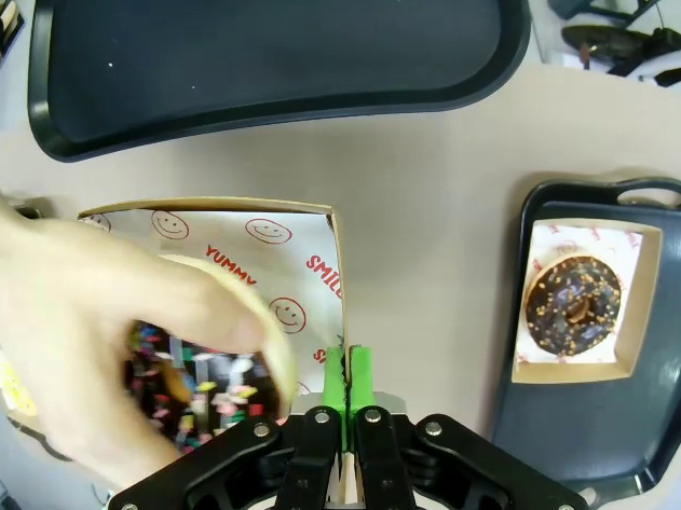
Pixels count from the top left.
(1) Would you say the spot at pixel (314, 338) or the spot at pixel (427, 94) is farther from the camera? Answer in a sentence.
Solution: Between the spot at pixel (314, 338) and the spot at pixel (427, 94), the one lying at greater depth is the spot at pixel (427, 94).
(2) Check whether the paper-lined cardboard box at (264, 258) lies at a greater depth than the spot at pixel (421, 101). Write 1 for yes and 0 for no.
Solution: 0
(3) Compute the depth of the spot at pixel (553, 236) in camera coordinates. Answer in a sentence.
Solution: From where the picture was taken, the spot at pixel (553, 236) is about 0.286m away.
(4) What's the range from the camera to the spot at pixel (403, 91)? Answer in a sentence.
Solution: Looking through the camera, the spot at pixel (403, 91) is about 0.282m away.
(5) Along the viewing direction, how far away is the spot at pixel (299, 246)? Answer in a sentence.
Solution: The spot at pixel (299, 246) appears at a camera distance of 0.144m.
(6) Are the camera and the spot at pixel (550, 459) separated by more than 0.5m? Write 1 for yes and 0 for no.
Solution: 0
